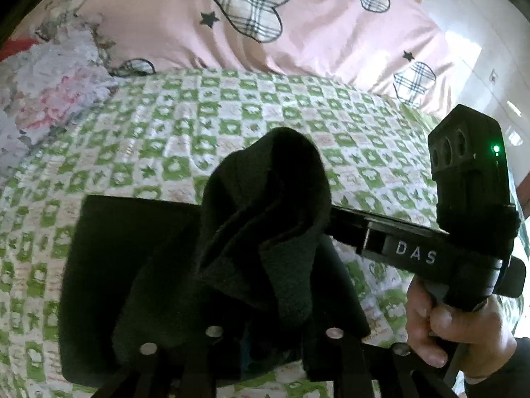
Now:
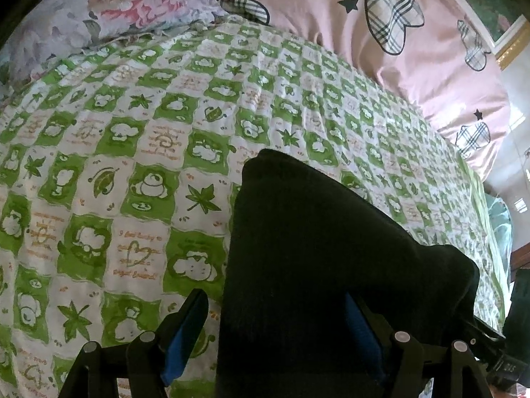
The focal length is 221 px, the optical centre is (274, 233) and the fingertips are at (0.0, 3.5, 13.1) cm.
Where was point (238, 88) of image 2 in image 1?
[116, 148]
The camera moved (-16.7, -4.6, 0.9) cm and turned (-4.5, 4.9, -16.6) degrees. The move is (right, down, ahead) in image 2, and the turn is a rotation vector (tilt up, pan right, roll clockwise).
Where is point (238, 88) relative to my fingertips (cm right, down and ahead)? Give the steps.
Same point in image 1: (116, 148)
Lens distortion: too large to triangulate
Estimated depth ≈ 21.2 cm
Right of the camera ≈ -4.2 cm
Down from the camera ≈ -16.7 cm
From the fingertips = (right, down, depth) − fingertips = (-4.2, -16.7, 21.2) − (0.0, 3.5, 13.1) = (-4.2, -20.2, 8.1) cm
Between the fingers? no
